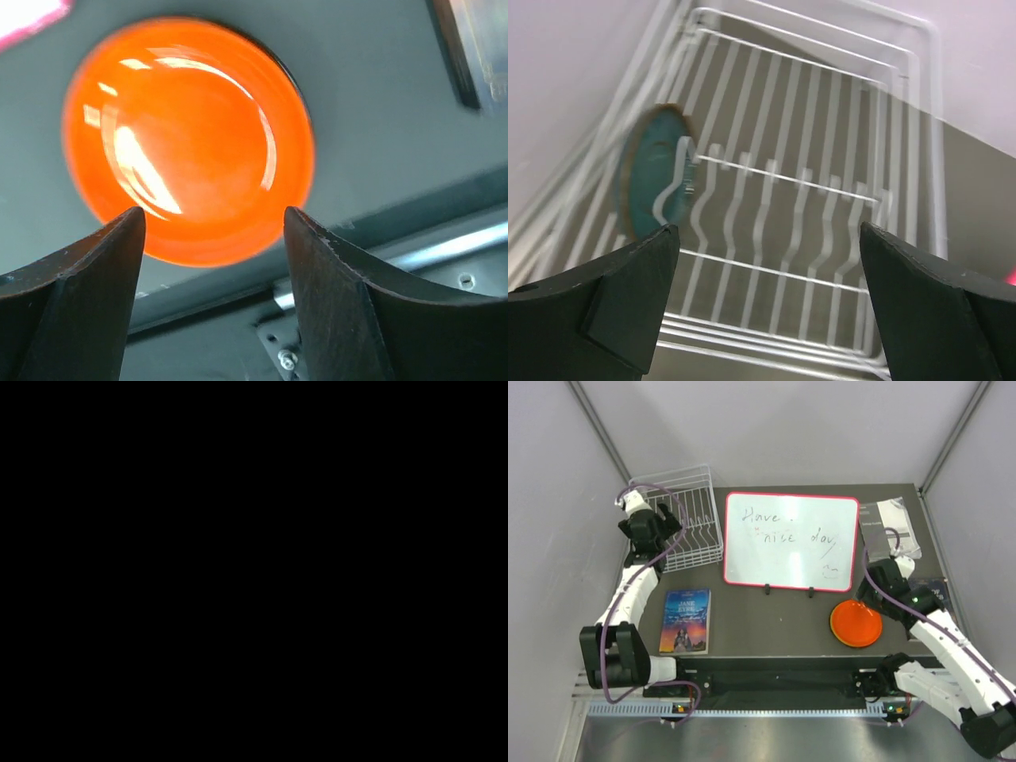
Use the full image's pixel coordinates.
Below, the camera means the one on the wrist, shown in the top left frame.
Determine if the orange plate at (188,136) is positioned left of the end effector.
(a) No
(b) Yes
b
